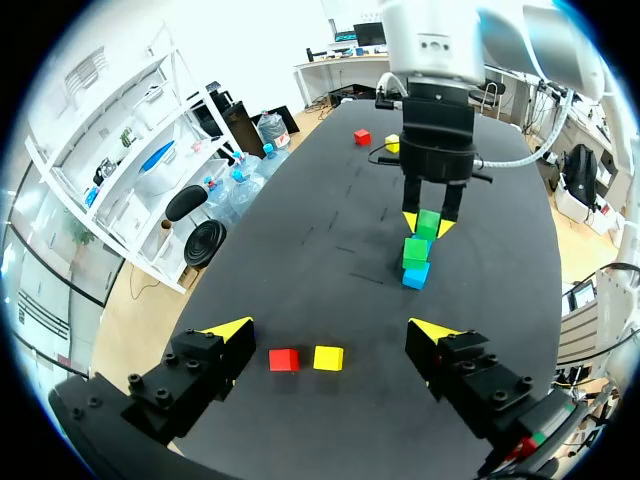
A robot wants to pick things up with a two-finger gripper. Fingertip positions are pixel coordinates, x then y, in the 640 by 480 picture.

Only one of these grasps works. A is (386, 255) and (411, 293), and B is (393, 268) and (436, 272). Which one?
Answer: B

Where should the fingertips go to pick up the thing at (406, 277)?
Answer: [[394, 260], [435, 272]]

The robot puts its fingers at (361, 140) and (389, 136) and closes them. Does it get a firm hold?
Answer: No

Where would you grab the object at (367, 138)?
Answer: [[349, 142], [377, 138]]

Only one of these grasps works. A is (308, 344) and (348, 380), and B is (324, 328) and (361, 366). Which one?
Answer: A

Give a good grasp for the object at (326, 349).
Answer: [[311, 356], [351, 360]]

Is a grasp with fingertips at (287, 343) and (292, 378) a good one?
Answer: Yes

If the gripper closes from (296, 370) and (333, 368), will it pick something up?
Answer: No

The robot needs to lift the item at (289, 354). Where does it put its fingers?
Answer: [[267, 342], [310, 379]]

